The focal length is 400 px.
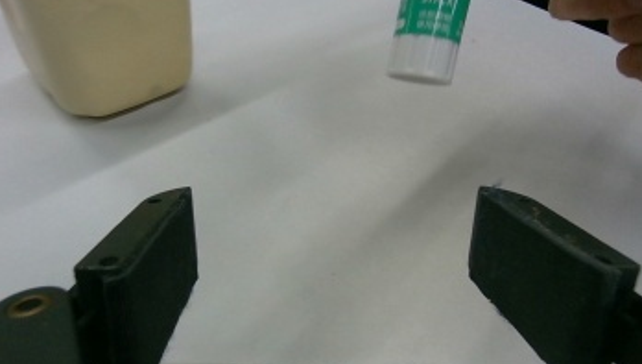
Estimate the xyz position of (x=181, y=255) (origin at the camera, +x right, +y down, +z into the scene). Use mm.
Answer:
(-31, 17, 89)

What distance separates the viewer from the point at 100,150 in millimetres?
214

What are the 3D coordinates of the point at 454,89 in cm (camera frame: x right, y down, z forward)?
(10.5, -7.3, 32.0)

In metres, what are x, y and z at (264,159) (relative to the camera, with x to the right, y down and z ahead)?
(-0.033, -0.013, 0.231)

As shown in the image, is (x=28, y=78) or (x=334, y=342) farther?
(x=28, y=78)

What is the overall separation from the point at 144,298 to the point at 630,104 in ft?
1.360

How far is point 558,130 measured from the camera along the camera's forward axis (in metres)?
0.306

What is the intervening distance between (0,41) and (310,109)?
220mm

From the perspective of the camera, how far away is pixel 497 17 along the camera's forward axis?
0.434 metres

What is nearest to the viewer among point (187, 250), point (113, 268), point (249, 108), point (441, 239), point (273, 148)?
point (113, 268)

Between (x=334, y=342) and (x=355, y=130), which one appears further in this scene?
(x=355, y=130)

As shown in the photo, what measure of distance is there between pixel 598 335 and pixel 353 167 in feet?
0.579

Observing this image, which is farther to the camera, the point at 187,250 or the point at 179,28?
the point at 179,28

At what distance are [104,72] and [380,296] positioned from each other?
18.0 cm

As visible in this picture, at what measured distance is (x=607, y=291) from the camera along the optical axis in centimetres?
6.7

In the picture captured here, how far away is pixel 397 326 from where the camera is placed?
17.6cm

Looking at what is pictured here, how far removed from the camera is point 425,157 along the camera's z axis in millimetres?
258

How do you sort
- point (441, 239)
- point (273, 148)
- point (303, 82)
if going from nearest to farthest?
1. point (441, 239)
2. point (273, 148)
3. point (303, 82)

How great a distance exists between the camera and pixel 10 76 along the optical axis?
0.242m

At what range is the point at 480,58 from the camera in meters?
0.365

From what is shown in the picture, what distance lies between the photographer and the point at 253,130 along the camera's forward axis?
24.7 cm

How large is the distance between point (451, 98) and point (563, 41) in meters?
0.199
